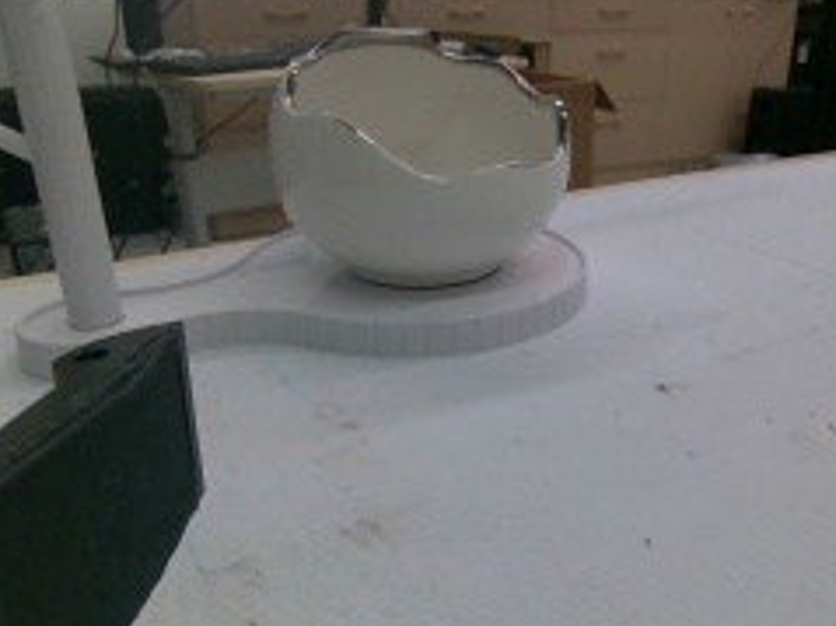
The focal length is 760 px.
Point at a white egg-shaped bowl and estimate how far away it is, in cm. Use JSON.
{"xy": [418, 138], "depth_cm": 38.3}
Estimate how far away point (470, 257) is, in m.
0.324
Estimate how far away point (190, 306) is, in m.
0.319
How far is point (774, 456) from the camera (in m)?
0.241
